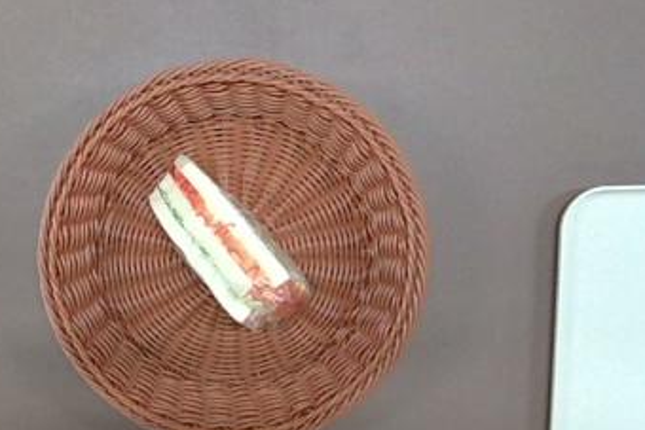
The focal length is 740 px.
I'm curious how wide the basket at (283,141) is. Roughly is fine.
around 0.29 meters
What depth would a depth sensor at the camera report for the basket at (283,141)? Roughly is fine.
around 0.58 meters
